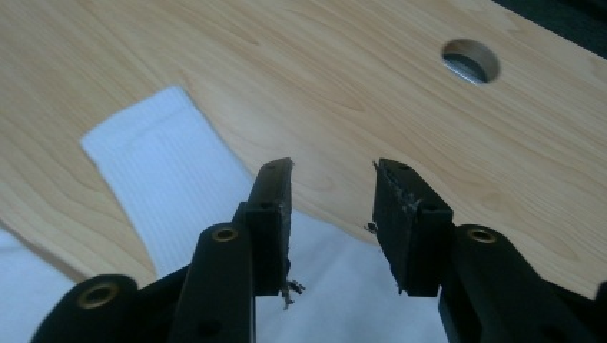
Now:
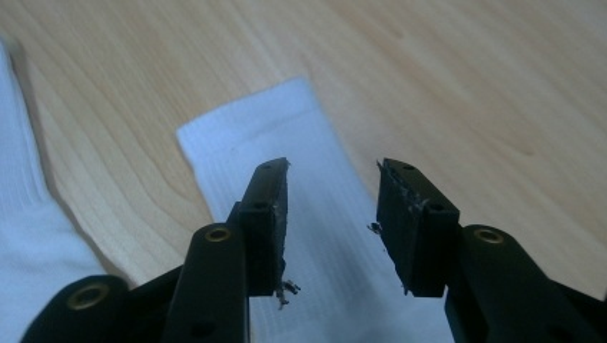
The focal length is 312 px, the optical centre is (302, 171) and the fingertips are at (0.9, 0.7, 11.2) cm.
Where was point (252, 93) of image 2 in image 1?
[139, 101]
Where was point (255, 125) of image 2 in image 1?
[142, 124]
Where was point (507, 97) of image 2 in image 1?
[342, 73]
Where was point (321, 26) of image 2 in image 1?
[193, 46]
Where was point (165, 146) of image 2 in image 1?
[72, 153]
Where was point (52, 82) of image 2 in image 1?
out of view
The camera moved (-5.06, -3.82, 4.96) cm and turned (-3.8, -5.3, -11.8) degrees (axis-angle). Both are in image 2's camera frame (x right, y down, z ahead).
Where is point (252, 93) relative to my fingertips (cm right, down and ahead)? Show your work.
Match in image 1: (139, 101)
Lens distortion: small
With the camera's turn undone = (139, 101) rotated by (3.8, 5.3, 11.8) degrees = (190, 54)
Disparity in x = 190 - 252 = -62 px
Pixels from centre = 190 - 302 = -112 px
Depth = (focal length * move right - pixels from centre * move ahead) / disparity = (312 * (-5.06) - (-112) * 4.96) / (-62) = (-1578.72 - (-555.52)) / (-62) = -1023.2 / (-62) = 16.5 cm
Right of the camera = (x - centre x) * depth / focal length = (252 - 302) * 16.5 / 312 = -2.6 cm
Down from the camera = (y - centre y) * depth / focal length = (93 - 171) * 16.5 / 312 = -4.1 cm
From the fingertips = (right, down, depth) - fingertips = (-2.6, -4.1, 16.5) - (0.9, 0.7, 11.2) = (-3.5, -4.8, 5.3) cm
Between the fingers? no
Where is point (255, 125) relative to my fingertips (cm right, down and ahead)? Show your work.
Match in image 1: (142, 124)
Lens distortion: small
With the camera's turn undone = (142, 124) rotated by (3.8, 5.3, 11.8) degrees = (189, 77)
Disparity in x = 189 - 255 = -66 px
Pixels from centre = 189 - 302 = -113 px
Depth = (focal length * move right - pixels from centre * move ahead) / disparity = (312 * (-5.06) - (-113) * 4.96) / (-66) = (-1578.72 - (-560.48)) / (-66) = -1018.24 / (-66) = 15.4 cm
Right of the camera = (x - centre x) * depth / focal length = (255 - 302) * 15.4 / 312 = -2.3 cm
Down from the camera = (y - centre y) * depth / focal length = (125 - 171) * 15.4 / 312 = -2.3 cm
From the fingertips = (right, down, depth) - fingertips = (-2.3, -2.3, 15.4) - (0.9, 0.7, 11.2) = (-3.2, -3.0, 4.2) cm
Between the fingers? no
